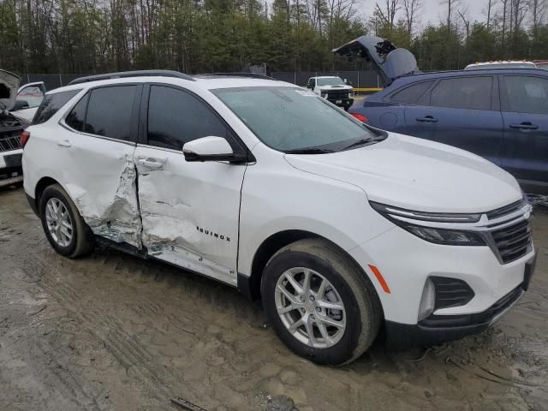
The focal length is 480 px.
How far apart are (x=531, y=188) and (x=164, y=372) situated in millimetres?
4459

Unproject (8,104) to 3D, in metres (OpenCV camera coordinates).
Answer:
(-4.40, -1.68, 7.95)

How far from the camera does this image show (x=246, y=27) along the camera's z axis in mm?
52094

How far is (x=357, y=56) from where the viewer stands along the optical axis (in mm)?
7234

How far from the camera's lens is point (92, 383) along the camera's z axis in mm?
2791

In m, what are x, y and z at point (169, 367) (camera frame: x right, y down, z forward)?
(-0.64, 0.99, 2.91)

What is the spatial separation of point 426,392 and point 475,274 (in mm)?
745

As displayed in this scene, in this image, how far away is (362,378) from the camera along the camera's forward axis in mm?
2773

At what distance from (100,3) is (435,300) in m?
47.9

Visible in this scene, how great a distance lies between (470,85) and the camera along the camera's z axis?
5.80 metres

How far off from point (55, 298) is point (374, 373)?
2.62m

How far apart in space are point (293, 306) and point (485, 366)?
1.20 meters

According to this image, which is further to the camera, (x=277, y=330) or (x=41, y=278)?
(x=41, y=278)

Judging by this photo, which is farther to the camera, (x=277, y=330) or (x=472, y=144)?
(x=472, y=144)

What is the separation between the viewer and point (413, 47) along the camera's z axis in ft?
189

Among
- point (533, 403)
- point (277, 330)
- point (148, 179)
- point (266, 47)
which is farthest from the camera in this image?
point (266, 47)

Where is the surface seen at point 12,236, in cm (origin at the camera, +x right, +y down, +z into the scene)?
(-304, 36, 557)

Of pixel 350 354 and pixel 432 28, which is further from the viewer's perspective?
pixel 432 28

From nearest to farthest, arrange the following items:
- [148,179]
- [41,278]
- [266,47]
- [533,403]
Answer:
1. [533,403]
2. [148,179]
3. [41,278]
4. [266,47]

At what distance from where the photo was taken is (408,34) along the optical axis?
60469 millimetres

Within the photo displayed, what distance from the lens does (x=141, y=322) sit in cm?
347

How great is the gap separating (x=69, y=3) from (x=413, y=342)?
46080mm

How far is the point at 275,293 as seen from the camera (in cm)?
293
